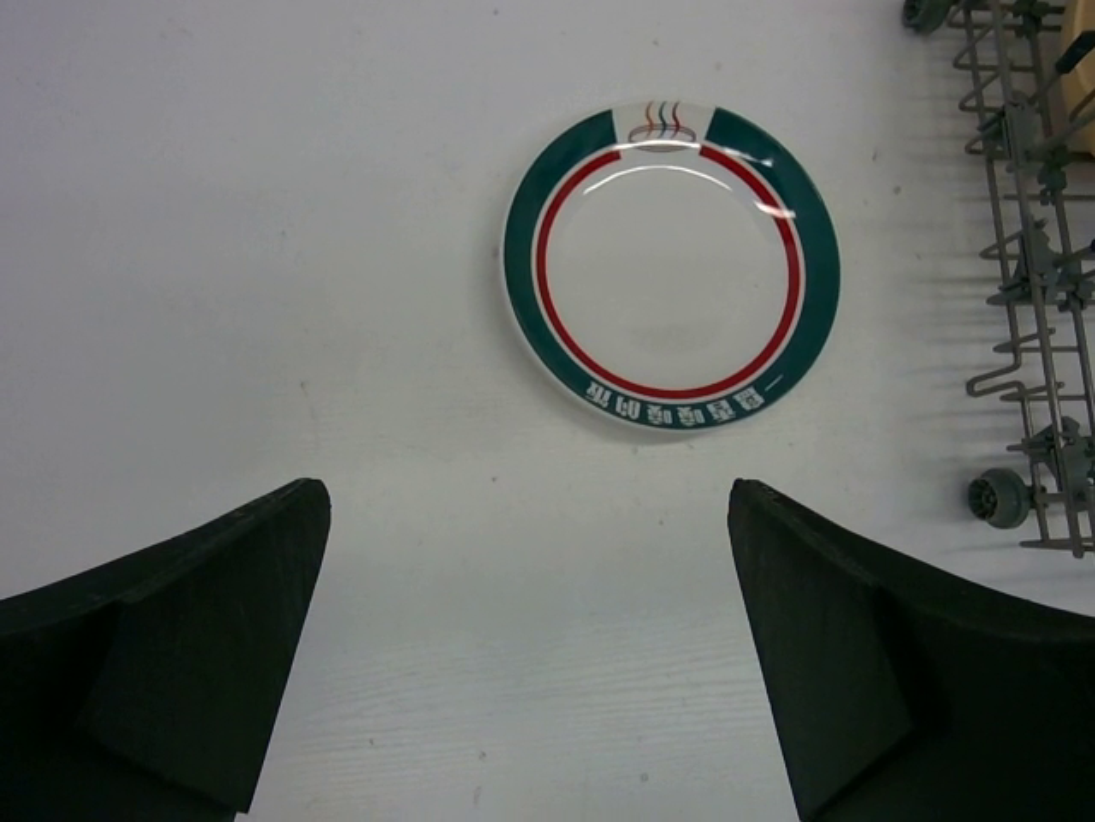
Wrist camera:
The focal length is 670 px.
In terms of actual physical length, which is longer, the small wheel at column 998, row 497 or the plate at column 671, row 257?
plate
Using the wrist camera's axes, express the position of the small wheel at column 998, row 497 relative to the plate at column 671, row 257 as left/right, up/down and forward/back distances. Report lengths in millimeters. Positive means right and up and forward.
[184, -142, -24]
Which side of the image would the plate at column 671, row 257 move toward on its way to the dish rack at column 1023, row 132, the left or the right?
right
